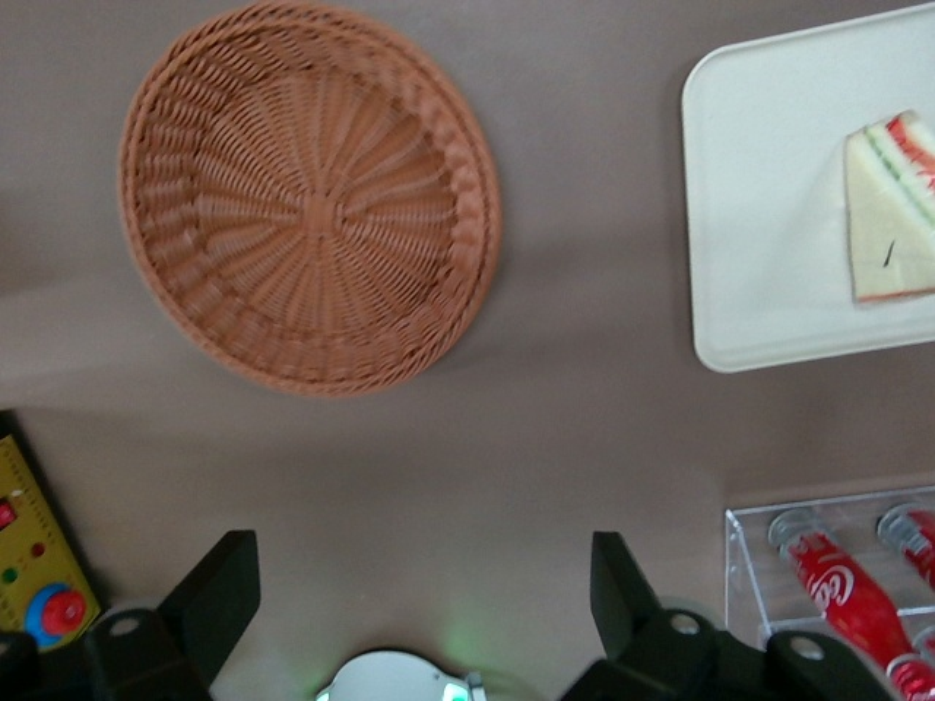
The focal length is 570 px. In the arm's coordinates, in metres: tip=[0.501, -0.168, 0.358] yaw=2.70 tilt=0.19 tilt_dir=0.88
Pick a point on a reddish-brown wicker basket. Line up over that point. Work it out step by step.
Reddish-brown wicker basket: at (310, 197)
Where the gripper would land: (470, 294)
Error right in the image: about -0.132 m
Error up in the image: about 0.073 m
Image right, in the arm's axes = (cos(yaw), sin(yaw)) = (cos(2.70), sin(2.70)) = (-0.904, 0.427)
Image up, in the arm's axes = (-sin(yaw), cos(yaw)) = (-0.427, -0.904)
Move = error right * image right + error up * image up = -0.132 * (-0.904, 0.427) + 0.073 * (-0.427, -0.904) = (0.088, -0.122) m
Goal = tip + move = (0.501, -0.168) + (0.088, -0.122) = (0.589, -0.290) m
Distance to move = sqrt(0.088^2 + (-0.122)^2) = 0.150 m
Already lined up (within 0.02 m)? 0.150 >= 0.02, so no
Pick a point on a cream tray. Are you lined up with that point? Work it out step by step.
Cream tray: at (760, 219)
Where the gripper would land: (470, 294)
Error right in the image: about 0.240 m
Error up in the image: about 0.052 m
Image right, in the arm's axes = (cos(yaw), sin(yaw)) = (cos(2.70), sin(2.70)) = (-0.904, 0.427)
Image up, in the arm's axes = (-sin(yaw), cos(yaw)) = (-0.427, -0.904)
Move = error right * image right + error up * image up = 0.240 * (-0.904, 0.427) + 0.052 * (-0.427, -0.904) = (-0.239, 0.055) m
Goal = tip + move = (0.501, -0.168) + (-0.239, 0.055) = (0.262, -0.113) m
Distance to move = sqrt((-0.239)^2 + 0.055^2) = 0.245 m
Lined up (within 0.02 m)? 0.245 >= 0.02, so no
